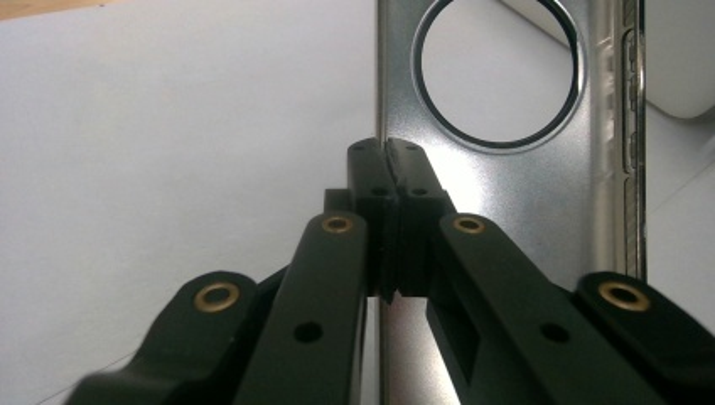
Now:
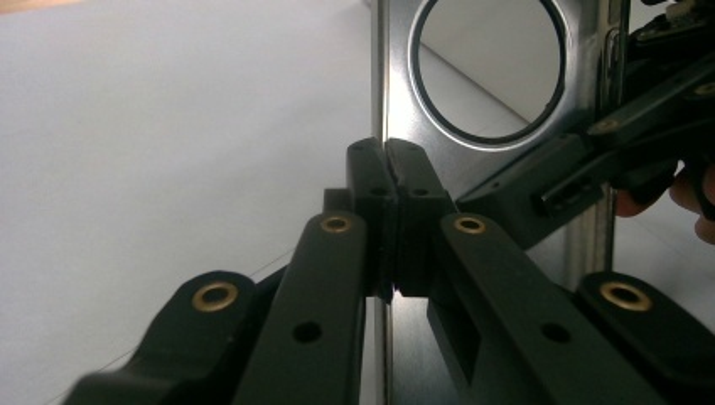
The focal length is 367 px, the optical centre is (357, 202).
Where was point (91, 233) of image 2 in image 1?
[274, 164]
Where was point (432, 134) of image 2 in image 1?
moved
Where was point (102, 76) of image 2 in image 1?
[261, 41]
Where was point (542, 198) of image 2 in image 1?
moved
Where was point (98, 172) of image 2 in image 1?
[271, 117]
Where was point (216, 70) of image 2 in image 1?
[352, 39]
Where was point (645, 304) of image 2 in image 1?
on the gripper
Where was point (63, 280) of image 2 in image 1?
[259, 197]
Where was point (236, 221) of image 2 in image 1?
hidden
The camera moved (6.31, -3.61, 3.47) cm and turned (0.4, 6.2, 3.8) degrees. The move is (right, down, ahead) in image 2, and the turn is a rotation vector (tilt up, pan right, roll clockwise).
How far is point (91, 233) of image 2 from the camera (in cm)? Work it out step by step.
In image 1: (274, 164)
Lens distortion: small
Corrected for the turn = (274, 164) rotated by (-0.4, -6.2, -3.8) degrees = (229, 173)
Shift in x = 229 - 91 = 138 px
Pixels from centre = 229 - 357 = -128 px
Depth = (focal length * move right - pixels from centre * move ahead) / shift = (367 * 6.31 - (-128) * 3.47) / 138 = (2315.77 - (-444.16)) / 138 = 2759.93 / 138 = 20.0 cm
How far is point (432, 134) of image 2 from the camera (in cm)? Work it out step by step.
In image 1: it moved, so can't triangulate
Depth by eye ≈ 12.4 cm
